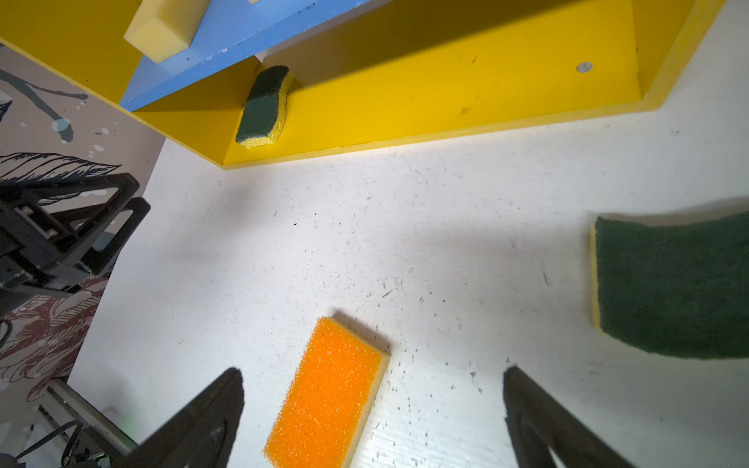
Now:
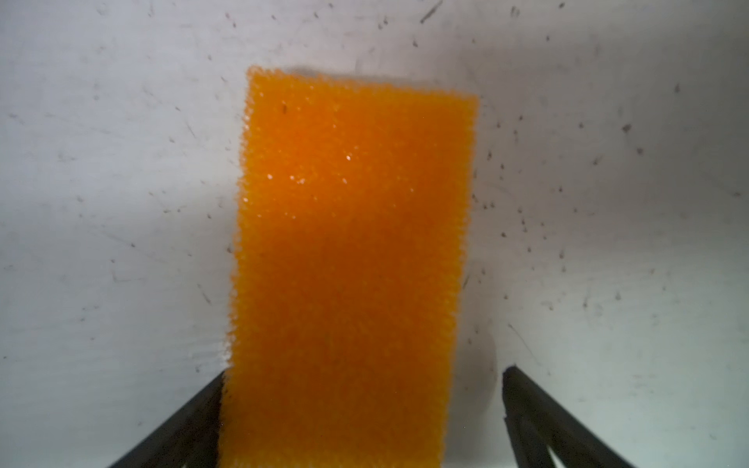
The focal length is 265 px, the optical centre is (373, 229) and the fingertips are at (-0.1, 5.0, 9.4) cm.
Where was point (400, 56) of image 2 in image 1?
[372, 309]
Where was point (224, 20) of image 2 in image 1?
[322, 284]
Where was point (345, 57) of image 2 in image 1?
[353, 306]
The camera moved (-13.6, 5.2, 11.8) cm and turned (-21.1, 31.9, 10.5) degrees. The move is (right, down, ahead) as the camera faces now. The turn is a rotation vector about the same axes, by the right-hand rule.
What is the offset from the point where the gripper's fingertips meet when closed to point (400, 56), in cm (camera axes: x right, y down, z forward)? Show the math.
In image 1: (372, 309)
Lens distortion: small
With the camera's turn undone = (372, 309) rotated by (21.1, -31.9, -10.5) degrees = (218, 225)
Disparity in x = 218 - 400 = -182 px
Pixels from centre = 218 - 373 = -155 px
Depth = (focal length * move right - pixels from centre * move ahead) / disparity = (265 * (-13.6) - (-155) * 11.8) / (-182) = (-3604 - (-1829)) / (-182) = -1775 / (-182) = 9.8 cm
Right of the camera: about 1.0 cm
Down from the camera: about -6.0 cm
From the fingertips = (right, down, depth) - fingertips = (1.0, -6.0, 9.8) - (-0.1, 5.0, 9.4) = (1.1, -11.0, 0.4) cm
Between the fingers? no
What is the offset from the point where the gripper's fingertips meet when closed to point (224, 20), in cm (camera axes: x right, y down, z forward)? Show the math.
In image 1: (322, 284)
Lens distortion: small, but non-square pixels can throw off triangulation
Depth: about 9.1 cm
Right of the camera: about -5.2 cm
Down from the camera: about -6.8 cm
From the fingertips = (right, down, depth) - fingertips = (-5.2, -6.8, 9.1) - (-0.1, 5.0, 9.4) = (-5.1, -11.8, -0.3) cm
Between the fingers? no
